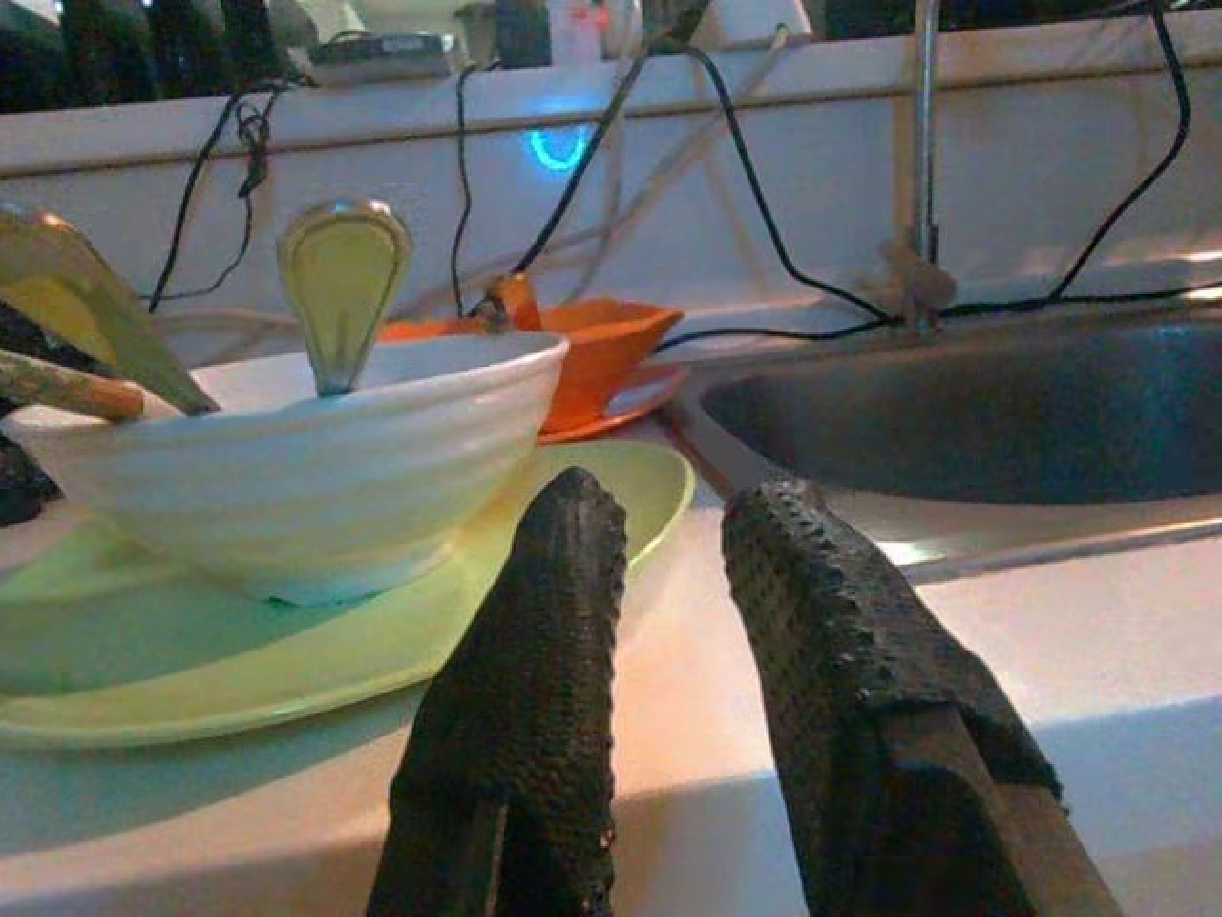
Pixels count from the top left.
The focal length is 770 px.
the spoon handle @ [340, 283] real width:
28 mm
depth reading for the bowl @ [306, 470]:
183 mm
